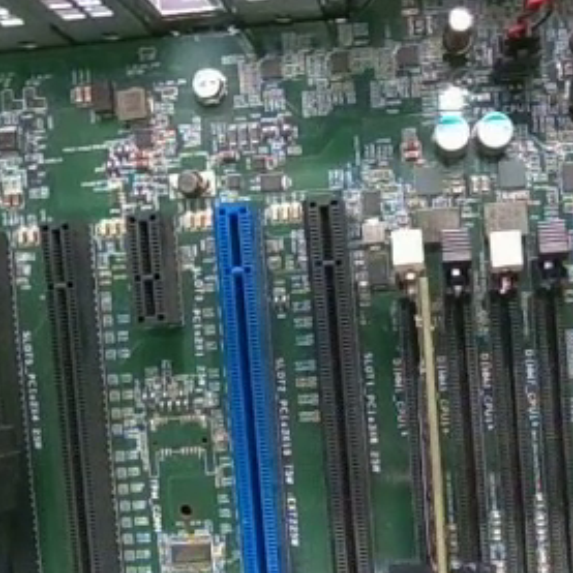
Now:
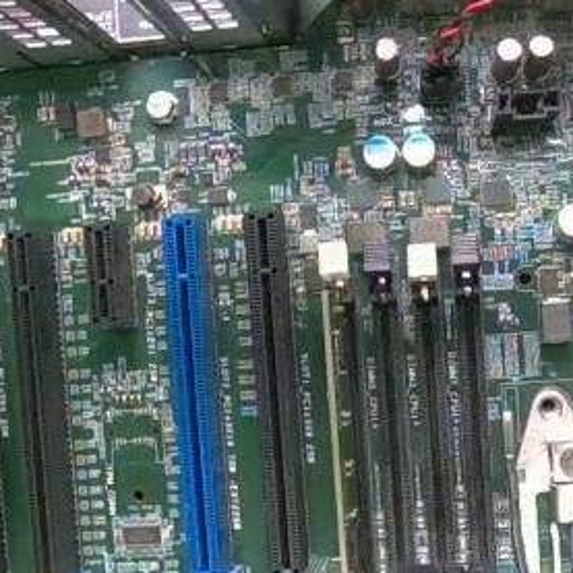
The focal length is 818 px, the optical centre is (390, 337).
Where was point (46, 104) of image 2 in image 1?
[81, 84]
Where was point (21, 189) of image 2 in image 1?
[54, 177]
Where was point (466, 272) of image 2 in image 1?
[548, 262]
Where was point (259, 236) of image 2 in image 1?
[322, 225]
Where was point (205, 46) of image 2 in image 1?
[257, 19]
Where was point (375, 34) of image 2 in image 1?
[443, 4]
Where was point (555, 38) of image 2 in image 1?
out of view
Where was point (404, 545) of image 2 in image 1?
[480, 559]
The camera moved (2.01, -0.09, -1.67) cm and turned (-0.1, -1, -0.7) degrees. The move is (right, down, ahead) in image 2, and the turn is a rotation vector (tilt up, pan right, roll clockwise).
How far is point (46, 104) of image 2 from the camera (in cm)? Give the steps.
Match in image 1: (81, 84)
Lens distortion: small
With the camera's turn undone = (81, 84) rotated by (0.1, 1, 0.7) degrees = (100, 80)
Disparity in x = 100 - 46 = 54 px
Pixels from centre = 100 - 390 = -290 px
Depth = (focal length * move right - pixels from centre * move ahead) / disparity = (818 * 2.01 - (-290) * (-1.67)) / 54 = (1644.18 - 484.3) / 54 = 1159.88 / 54 = 21.5 cm
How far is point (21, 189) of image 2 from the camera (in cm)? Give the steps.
Match in image 1: (54, 177)
Lens distortion: small
With the camera's turn undone = (54, 177) rotated by (0.1, 1, 0.7) degrees = (72, 173)
Disparity in x = 72 - 21 = 51 px
Pixels from centre = 72 - 390 = -318 px
Depth = (focal length * move right - pixels from centre * move ahead) / disparity = (818 * 2.01 - (-318) * (-1.67)) / 51 = (1644.18 - 531.06) / 51 = 1113.12 / 51 = 21.8 cm
